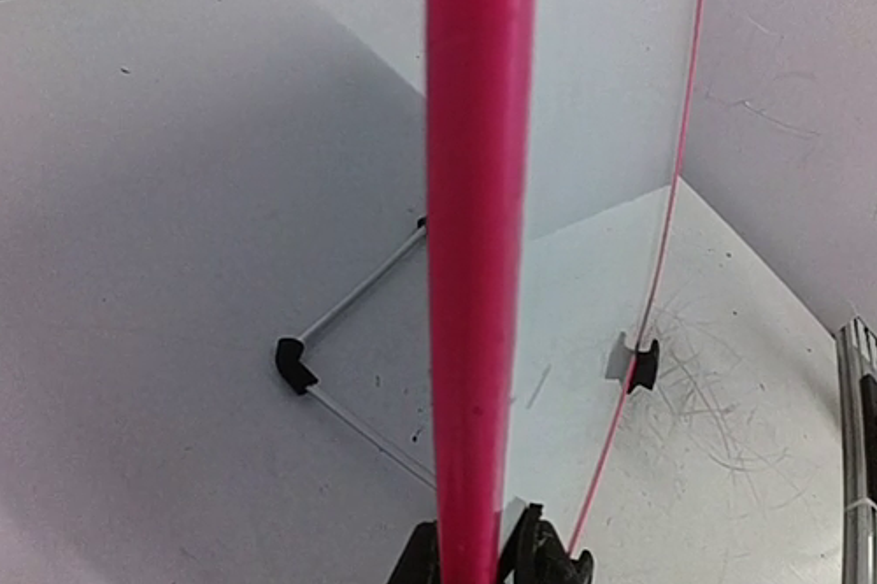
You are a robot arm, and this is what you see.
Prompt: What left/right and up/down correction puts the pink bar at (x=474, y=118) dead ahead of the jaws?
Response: 0.1 centimeters to the left and 7.6 centimeters up

